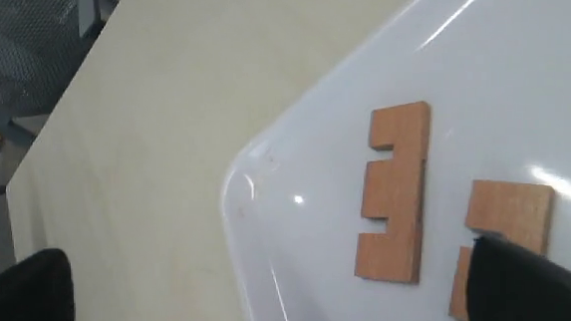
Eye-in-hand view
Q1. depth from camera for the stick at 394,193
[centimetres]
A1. 20.3 cm, roughly.

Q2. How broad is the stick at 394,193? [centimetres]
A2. Best guess: 2.5 cm.

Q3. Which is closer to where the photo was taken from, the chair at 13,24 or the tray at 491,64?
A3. The tray is nearer the lens.

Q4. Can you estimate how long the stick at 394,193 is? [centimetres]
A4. 7.5 cm, roughly.

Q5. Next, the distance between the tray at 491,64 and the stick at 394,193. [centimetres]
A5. That's roughly 6.4 cm.

